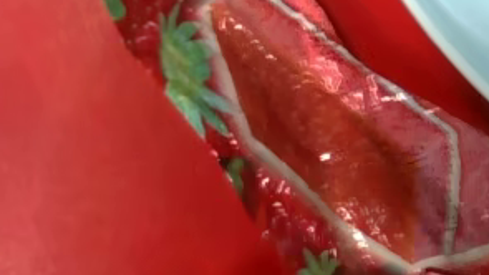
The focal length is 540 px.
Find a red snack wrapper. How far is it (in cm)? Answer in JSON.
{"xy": [375, 184], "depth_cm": 9.2}
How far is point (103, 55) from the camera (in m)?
0.095
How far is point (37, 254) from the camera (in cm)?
9.9
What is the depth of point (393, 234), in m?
0.092
